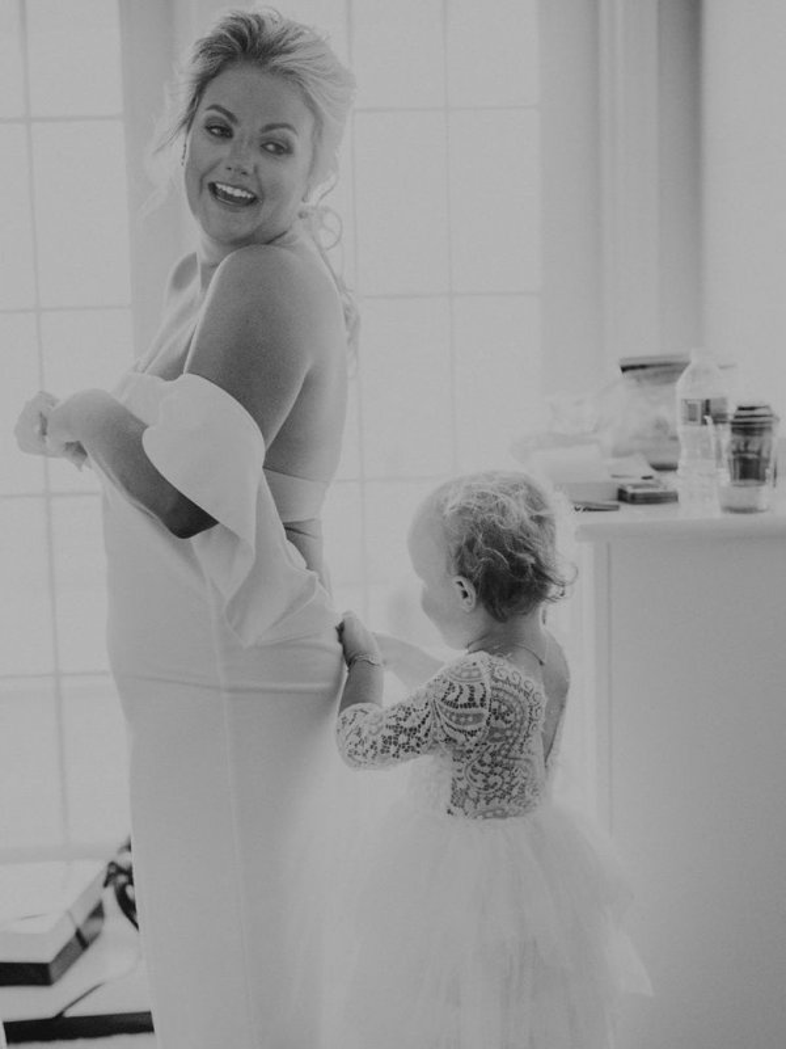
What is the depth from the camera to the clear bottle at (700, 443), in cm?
182.8
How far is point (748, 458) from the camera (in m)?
1.639
